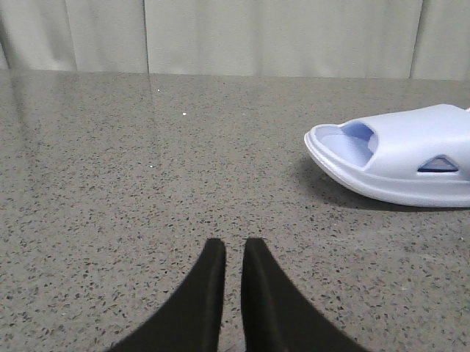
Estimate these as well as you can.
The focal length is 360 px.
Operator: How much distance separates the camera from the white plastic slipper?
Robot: About 25.3 cm.
